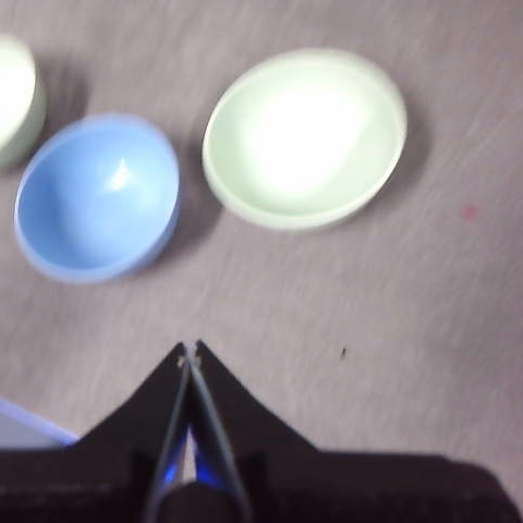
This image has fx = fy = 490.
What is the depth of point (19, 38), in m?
0.54
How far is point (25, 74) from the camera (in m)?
0.47
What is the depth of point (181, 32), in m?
0.47
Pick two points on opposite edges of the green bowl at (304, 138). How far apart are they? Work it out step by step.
Actual size ≈ 14.2 cm
Opposite edges: (204, 138), (404, 138)
Size in the image = 404 - 204 = 200 px
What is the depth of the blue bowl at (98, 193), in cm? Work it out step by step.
Actual size ≈ 13.4 cm
Opposite edges: (16, 198), (178, 198)
Size in the image = 178 - 16 = 162 px
Distance = focal length × actual size / size in the image = 490 × 13.4 / 162 = 40.5 cm
